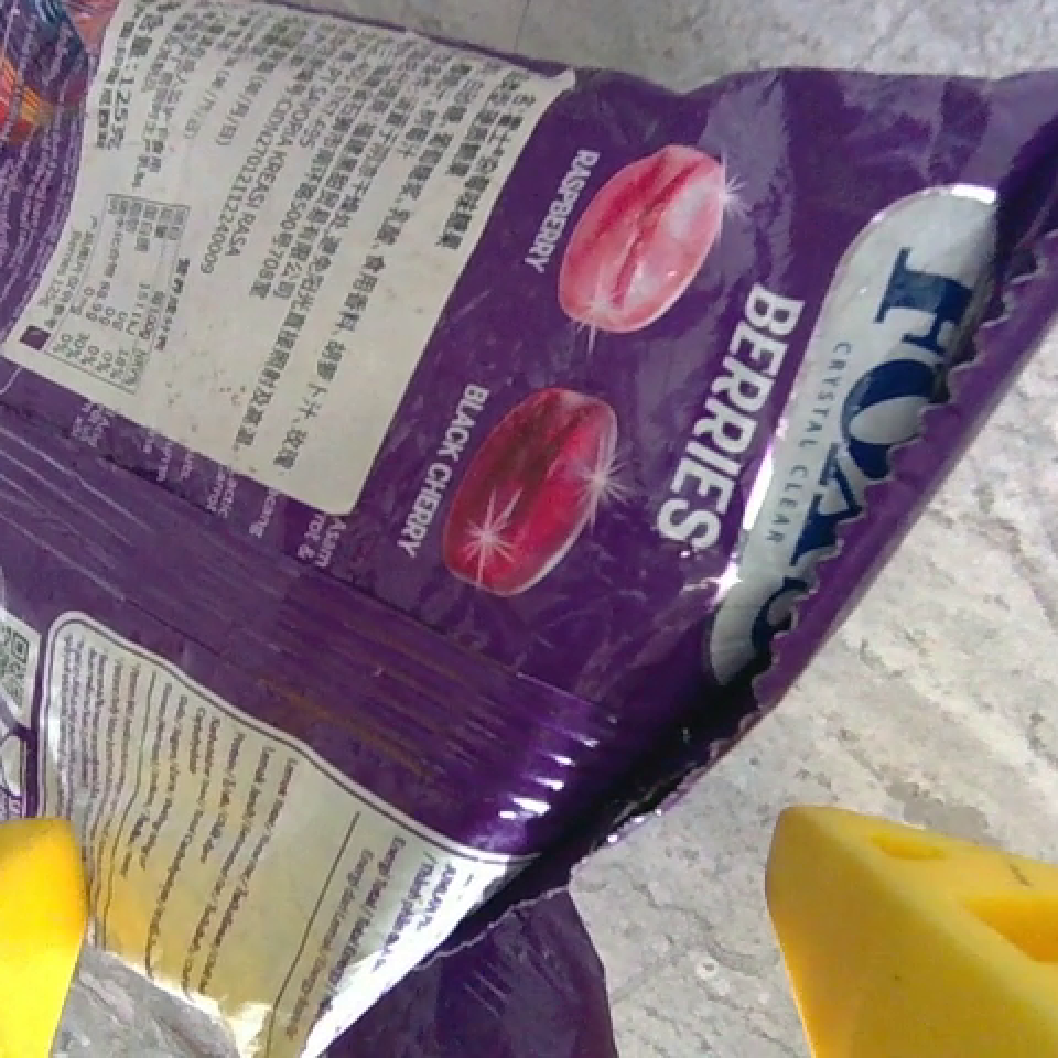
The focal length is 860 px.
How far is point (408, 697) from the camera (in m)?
0.07
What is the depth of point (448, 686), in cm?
6.9
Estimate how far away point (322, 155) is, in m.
0.08
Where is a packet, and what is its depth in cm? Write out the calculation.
Position in the image: (358, 428)
Opposite edges: (417, 965), (488, 53)
Apparent span = sqrt((488 - 417)^2 + (965 - 53)^2) = 915 px
Real span: about 8.3 cm
Depth = focal length * real span / apparent span = 860 * 8.3 / 915 = 7.8 cm
